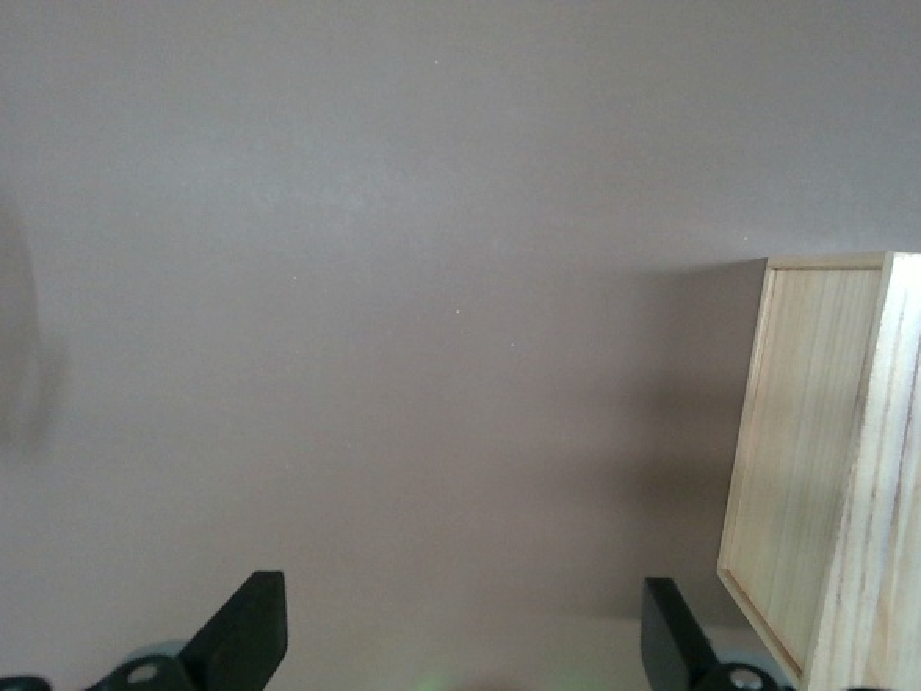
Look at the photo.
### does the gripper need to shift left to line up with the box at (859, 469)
No

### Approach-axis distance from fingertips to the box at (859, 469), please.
Roughly 267 millimeters.

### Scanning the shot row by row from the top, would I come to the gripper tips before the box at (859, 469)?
No.

